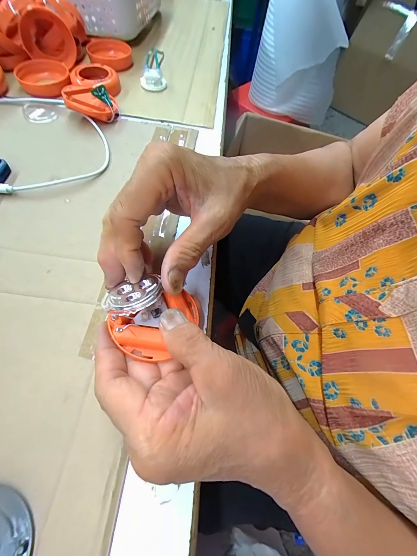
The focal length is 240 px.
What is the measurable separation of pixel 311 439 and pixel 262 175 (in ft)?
0.621

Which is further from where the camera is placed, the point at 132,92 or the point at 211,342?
the point at 132,92

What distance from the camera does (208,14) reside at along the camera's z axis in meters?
0.618

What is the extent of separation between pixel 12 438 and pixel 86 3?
0.562m

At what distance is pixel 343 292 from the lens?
20.1cm

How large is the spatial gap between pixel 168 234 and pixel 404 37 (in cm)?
244.1

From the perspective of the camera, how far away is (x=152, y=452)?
111 mm

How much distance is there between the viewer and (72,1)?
1.192 feet

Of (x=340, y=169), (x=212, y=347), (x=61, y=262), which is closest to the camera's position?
(x=212, y=347)

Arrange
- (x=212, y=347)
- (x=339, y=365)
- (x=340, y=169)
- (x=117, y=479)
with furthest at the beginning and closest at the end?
(x=340, y=169) → (x=339, y=365) → (x=117, y=479) → (x=212, y=347)

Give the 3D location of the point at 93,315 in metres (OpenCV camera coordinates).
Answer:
(-0.098, 0.032, 0.204)

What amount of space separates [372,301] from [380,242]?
4.9cm

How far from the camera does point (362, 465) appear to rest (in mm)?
181

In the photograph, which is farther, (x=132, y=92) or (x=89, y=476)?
(x=132, y=92)

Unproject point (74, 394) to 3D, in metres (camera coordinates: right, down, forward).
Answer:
(-0.098, 0.086, 0.177)

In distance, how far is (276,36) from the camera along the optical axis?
0.732 meters

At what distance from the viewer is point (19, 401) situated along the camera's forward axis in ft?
0.566

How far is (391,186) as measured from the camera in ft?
0.641

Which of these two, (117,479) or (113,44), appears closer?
(117,479)

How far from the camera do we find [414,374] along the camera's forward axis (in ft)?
0.508

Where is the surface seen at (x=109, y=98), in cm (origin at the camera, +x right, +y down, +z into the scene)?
(-12.9, -23.3, 31.1)

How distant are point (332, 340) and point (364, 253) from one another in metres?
0.079

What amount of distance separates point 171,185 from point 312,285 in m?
0.176
